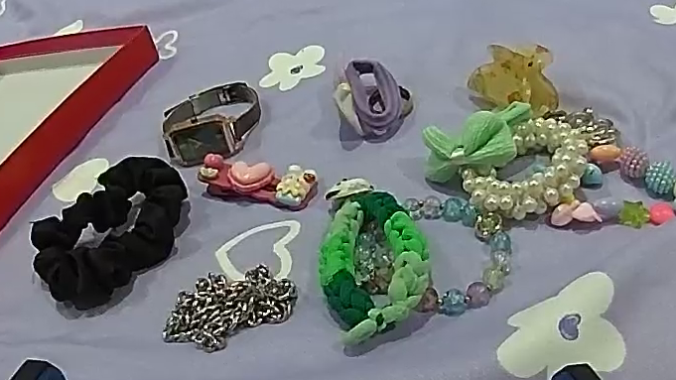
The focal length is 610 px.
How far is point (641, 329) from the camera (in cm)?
16.5
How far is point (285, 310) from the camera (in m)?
0.226
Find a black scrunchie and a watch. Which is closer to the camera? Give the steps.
Black scrunchie: pixel (83, 277), depth ~ 24.4 cm
Watch: pixel (194, 134), depth ~ 32.1 cm
Comparison: 24.4 < 32.1
Closer to the camera: black scrunchie
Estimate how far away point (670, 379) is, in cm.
15.4
